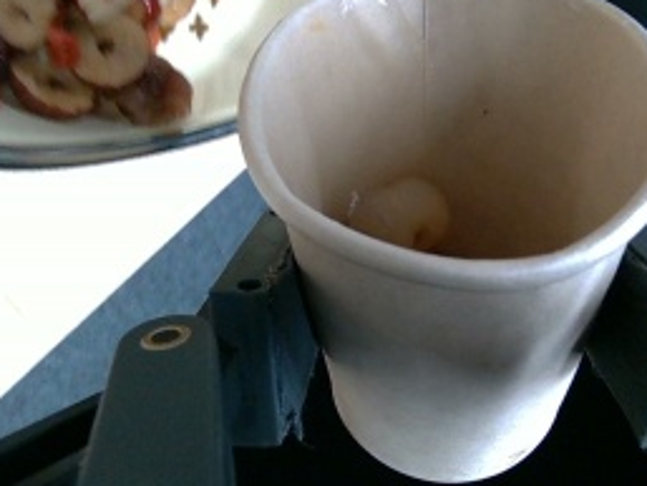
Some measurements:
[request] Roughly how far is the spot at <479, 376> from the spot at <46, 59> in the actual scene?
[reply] Approx. 11.1 centimetres
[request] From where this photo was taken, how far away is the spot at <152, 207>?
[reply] Approx. 30.0 centimetres
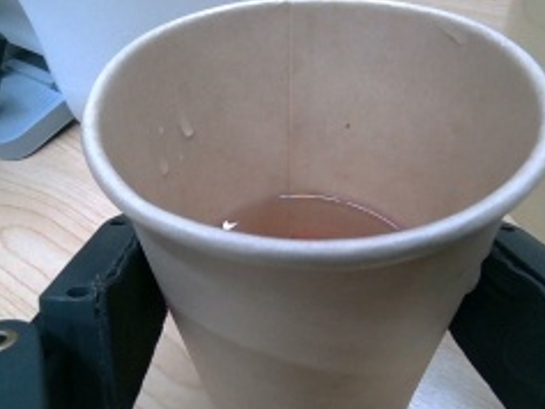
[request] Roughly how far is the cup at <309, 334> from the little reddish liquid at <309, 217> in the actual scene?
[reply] Approx. 6.2 centimetres
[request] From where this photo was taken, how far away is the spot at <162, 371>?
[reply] Approx. 14.1 centimetres
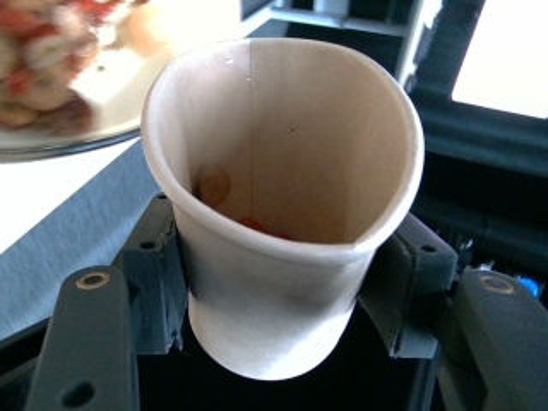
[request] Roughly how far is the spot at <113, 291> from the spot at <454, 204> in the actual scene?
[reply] Approx. 131.2 centimetres
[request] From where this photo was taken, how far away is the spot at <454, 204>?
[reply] Approx. 123.3 centimetres
